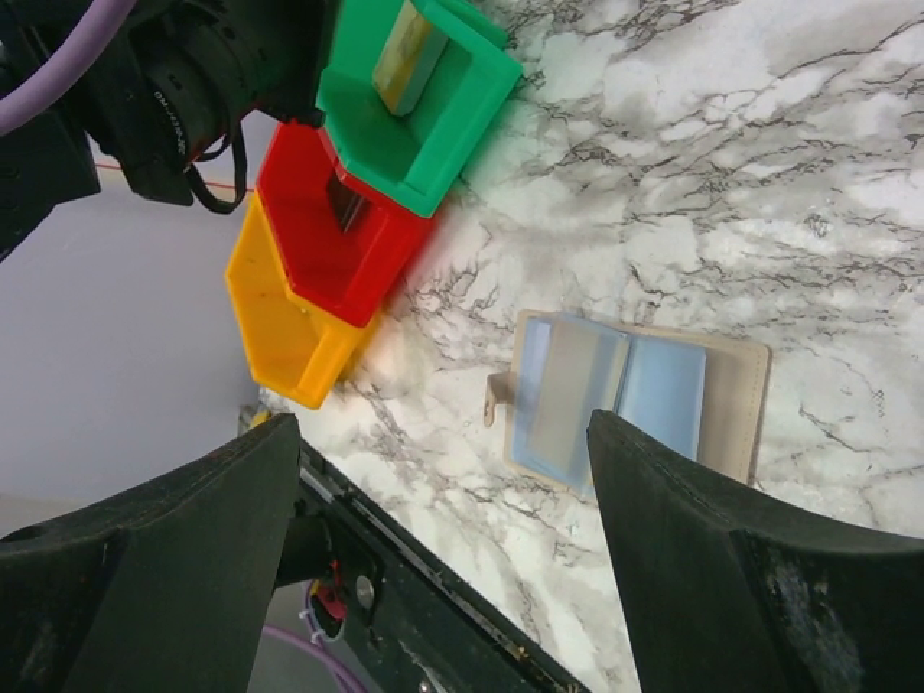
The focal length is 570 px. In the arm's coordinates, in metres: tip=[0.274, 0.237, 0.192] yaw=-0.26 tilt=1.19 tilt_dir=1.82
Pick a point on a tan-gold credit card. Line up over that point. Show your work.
Tan-gold credit card: pixel (415, 44)
Spot straight below the gripper: (746, 407)
Error right in the picture: about -0.221 m
Error up in the picture: about 0.275 m
Picture right, in the arm's axes = (cos(yaw), sin(yaw)) = (cos(-0.26), sin(-0.26)) = (0.966, -0.257)
Picture up, in the arm's axes = (-sin(yaw), cos(yaw)) = (0.257, 0.966)
Move = error right * picture right + error up * picture up = -0.221 * (0.966, -0.257) + 0.275 * (0.257, 0.966) = (-0.143, 0.322) m
Goal = tip + move = (0.274, 0.237) + (-0.143, 0.322) = (0.131, 0.559) m
Distance to move = sqrt((-0.143)^2 + 0.322^2) = 0.352 m
Lined up before the move (within 0.02 m)? 0.352 >= 0.02, so no
